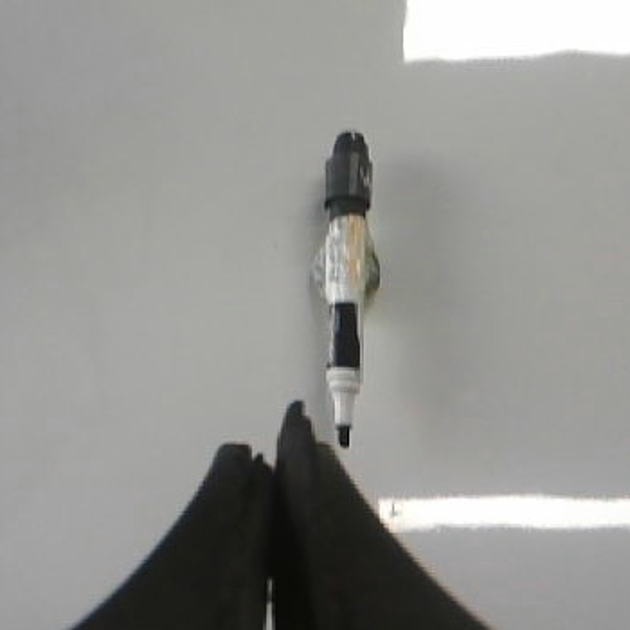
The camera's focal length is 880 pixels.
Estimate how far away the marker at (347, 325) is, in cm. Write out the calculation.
Actual size ≈ 13.9 cm
Endpoints: (347, 132), (347, 447)
Apparent size = 447 − 132 = 315 px
Distance from the camera = focal length × actual size / apparent size = 880 × 13.9 / 315 = 38.8 cm
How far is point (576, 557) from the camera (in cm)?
35.7
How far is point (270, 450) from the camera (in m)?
0.375
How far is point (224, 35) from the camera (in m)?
0.436
